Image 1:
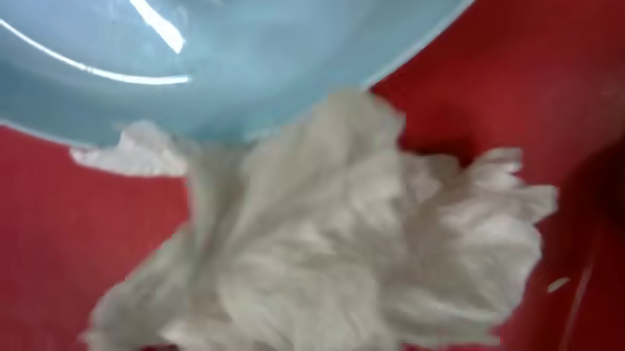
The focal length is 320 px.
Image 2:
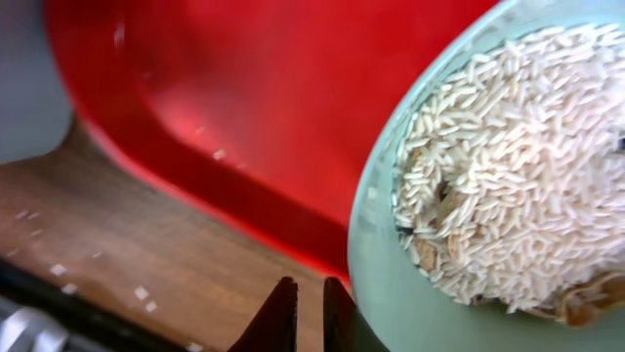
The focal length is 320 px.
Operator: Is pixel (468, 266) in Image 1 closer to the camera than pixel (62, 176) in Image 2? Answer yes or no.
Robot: Yes
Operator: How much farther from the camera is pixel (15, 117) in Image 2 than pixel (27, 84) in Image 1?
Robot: 2.8 centimeters
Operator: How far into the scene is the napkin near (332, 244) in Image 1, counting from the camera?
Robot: Around 6.2 centimeters
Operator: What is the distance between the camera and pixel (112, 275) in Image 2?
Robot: Around 16.6 centimeters
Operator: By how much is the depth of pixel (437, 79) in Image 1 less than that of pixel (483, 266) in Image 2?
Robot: 2.7 centimeters
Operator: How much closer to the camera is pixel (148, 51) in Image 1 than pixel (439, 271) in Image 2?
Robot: 2.8 centimeters
